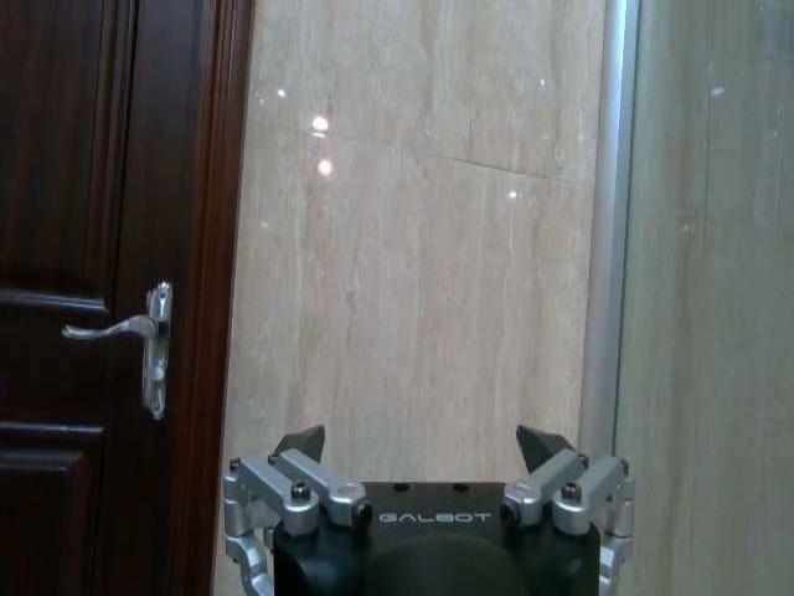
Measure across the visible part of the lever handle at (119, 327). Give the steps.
Real size ~ 13.5 cm
Opposite edges: (62, 330), (157, 326)
Apparent size = sqrt((157 - 62)**2 + (330 - 326)**2) = 95 px
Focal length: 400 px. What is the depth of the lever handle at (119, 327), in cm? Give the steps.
Depth = focal length * real size / apparent size = 400 * 13.5 / 95 = 56.8 cm
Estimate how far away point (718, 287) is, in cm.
62.8
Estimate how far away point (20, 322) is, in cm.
55.0
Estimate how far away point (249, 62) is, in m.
0.501
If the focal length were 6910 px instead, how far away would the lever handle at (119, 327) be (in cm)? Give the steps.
Depth = focal length * real size / apparent size = 6910 * 13.5 / 95 = 981.9 cm
